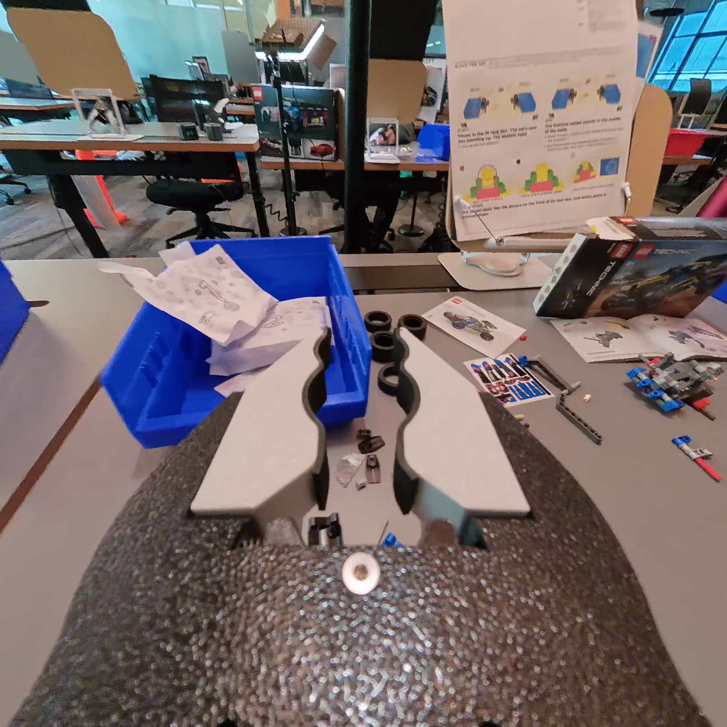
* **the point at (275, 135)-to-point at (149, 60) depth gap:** 2.71 m
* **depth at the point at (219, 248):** 0.44 m
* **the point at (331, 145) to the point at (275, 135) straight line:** 0.26 m
